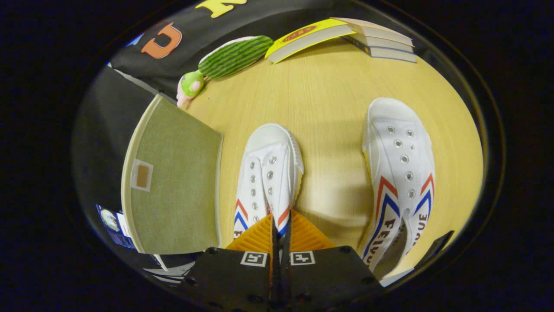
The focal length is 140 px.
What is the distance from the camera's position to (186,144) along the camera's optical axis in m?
0.184

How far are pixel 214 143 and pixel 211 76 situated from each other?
0.380 meters

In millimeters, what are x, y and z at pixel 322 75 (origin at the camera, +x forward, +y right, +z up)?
(224, 83, 188)

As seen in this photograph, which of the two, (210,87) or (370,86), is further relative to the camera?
(210,87)

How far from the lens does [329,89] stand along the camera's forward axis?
0.202m

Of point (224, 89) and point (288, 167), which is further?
point (224, 89)

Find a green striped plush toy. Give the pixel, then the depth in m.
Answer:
(229,58), 0.306 m

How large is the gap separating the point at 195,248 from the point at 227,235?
0.222ft

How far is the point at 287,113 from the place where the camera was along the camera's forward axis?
0.728 feet

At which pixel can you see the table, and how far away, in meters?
[329,99], 0.195 meters

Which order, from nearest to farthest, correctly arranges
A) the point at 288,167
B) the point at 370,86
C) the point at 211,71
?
the point at 288,167, the point at 370,86, the point at 211,71

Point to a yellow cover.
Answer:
[333,24]

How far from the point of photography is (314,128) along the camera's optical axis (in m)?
0.189

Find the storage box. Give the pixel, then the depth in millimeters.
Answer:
(173, 190), 144 millimeters

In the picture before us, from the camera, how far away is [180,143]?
173 millimetres

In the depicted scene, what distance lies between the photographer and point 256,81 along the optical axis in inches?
12.48

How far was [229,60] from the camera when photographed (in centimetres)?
31.3

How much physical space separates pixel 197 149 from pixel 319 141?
194mm

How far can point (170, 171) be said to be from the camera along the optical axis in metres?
0.147

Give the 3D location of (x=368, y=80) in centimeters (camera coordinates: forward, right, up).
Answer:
(17.4, 15.9, 16.0)

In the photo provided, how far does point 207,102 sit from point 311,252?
0.526m
